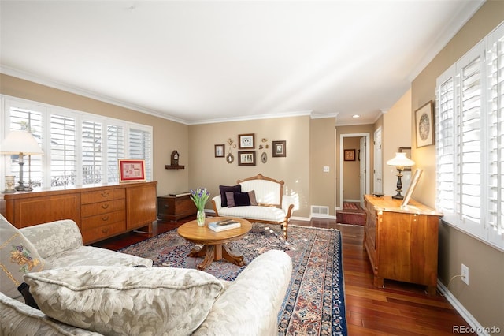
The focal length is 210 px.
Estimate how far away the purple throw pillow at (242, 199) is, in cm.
410.5
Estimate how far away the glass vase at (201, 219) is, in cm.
279.5
